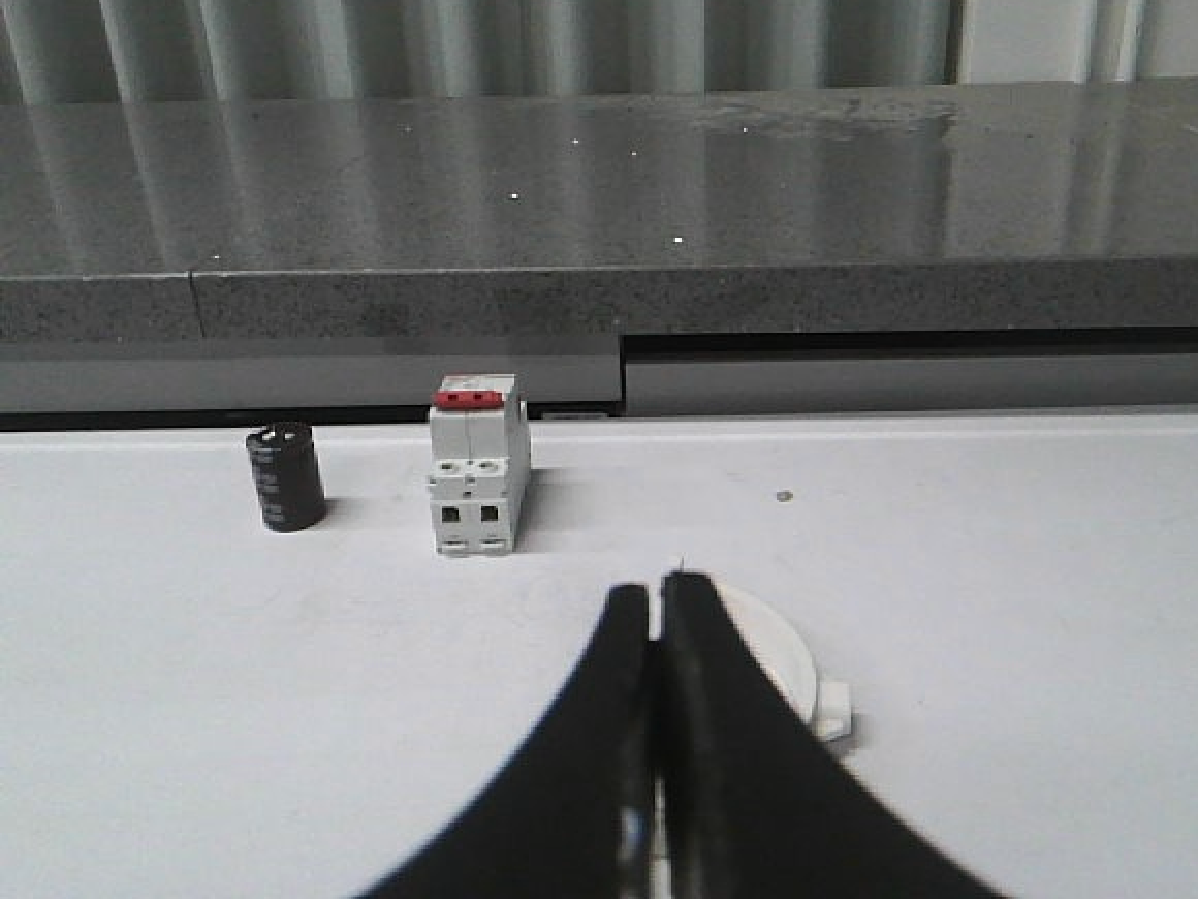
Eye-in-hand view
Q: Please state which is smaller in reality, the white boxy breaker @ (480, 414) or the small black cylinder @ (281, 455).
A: the small black cylinder
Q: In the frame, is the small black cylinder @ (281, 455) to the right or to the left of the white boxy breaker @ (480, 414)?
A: left
